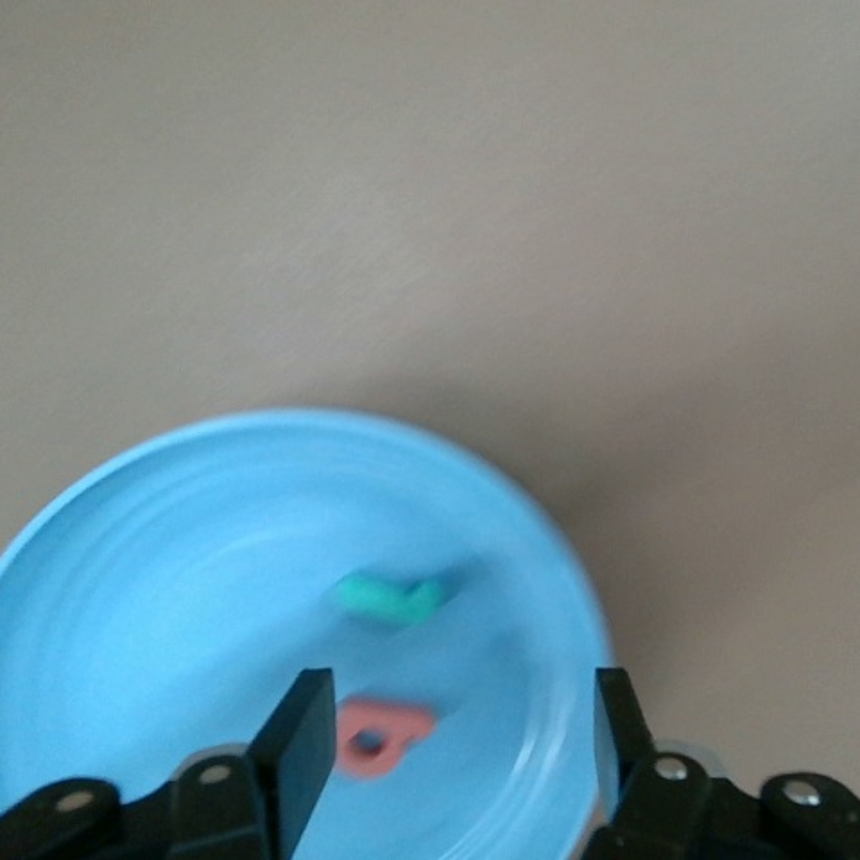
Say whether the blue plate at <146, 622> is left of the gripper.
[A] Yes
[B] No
A
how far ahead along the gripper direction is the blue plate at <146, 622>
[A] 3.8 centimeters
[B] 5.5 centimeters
B
